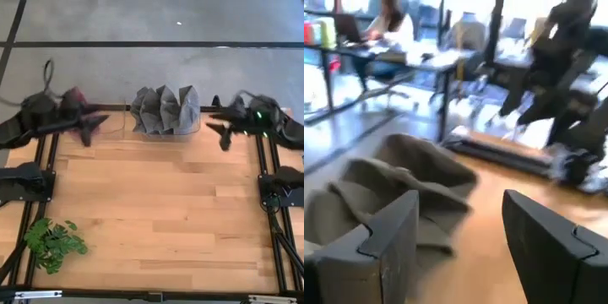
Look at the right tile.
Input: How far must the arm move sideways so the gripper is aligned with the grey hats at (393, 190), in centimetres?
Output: left by 7.2 centimetres
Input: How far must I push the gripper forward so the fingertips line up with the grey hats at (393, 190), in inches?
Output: 9.5 inches
